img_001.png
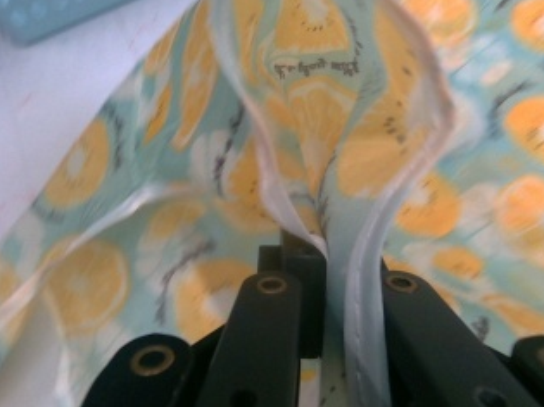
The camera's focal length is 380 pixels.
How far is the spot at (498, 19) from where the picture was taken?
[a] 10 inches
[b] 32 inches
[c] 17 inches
a
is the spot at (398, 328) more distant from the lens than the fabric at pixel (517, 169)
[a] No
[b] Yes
a
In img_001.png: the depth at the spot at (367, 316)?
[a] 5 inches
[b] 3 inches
b
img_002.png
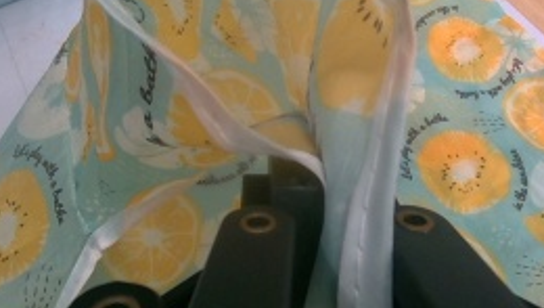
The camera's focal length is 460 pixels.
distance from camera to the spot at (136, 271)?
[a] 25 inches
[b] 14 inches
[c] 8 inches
c
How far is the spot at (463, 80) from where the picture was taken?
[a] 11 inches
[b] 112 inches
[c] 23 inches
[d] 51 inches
a
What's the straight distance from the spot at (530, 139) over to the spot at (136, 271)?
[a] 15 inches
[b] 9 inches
b
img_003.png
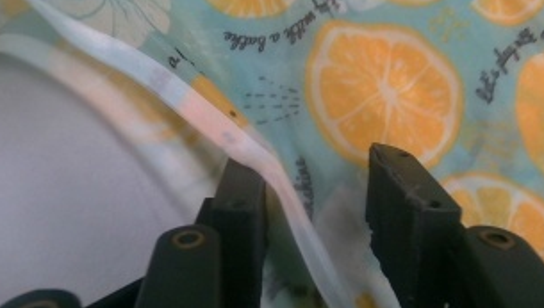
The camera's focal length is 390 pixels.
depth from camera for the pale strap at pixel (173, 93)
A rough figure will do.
4 inches
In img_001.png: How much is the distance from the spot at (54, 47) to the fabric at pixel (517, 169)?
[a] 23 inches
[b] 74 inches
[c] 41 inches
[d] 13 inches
d
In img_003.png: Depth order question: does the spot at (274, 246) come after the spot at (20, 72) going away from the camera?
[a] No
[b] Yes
a
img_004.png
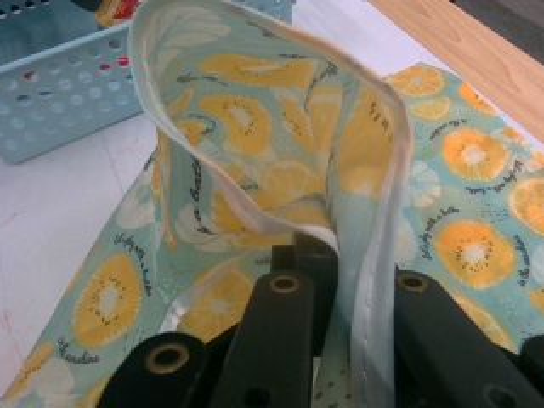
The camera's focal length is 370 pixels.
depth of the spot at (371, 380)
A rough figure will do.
3 inches
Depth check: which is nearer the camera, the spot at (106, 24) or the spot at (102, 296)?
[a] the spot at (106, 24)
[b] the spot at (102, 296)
b
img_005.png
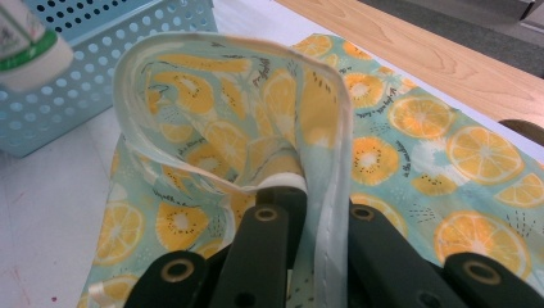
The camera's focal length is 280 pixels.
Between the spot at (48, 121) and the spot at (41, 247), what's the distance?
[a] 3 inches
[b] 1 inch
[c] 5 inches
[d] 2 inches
c
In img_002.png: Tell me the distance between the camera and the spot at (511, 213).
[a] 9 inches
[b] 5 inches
a
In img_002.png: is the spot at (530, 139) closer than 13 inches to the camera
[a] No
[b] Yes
b
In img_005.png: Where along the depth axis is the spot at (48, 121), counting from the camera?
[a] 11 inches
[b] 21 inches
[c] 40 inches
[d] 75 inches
a
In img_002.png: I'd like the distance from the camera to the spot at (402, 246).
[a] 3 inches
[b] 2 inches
a
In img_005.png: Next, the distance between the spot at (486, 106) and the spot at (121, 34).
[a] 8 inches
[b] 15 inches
b
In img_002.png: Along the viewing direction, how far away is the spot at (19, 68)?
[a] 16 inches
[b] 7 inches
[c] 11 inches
c
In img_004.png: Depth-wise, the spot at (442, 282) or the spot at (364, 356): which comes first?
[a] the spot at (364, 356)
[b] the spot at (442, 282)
a
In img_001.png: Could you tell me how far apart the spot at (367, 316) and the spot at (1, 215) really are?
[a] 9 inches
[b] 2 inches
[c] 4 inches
a
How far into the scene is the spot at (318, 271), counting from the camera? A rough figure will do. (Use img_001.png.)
3 inches
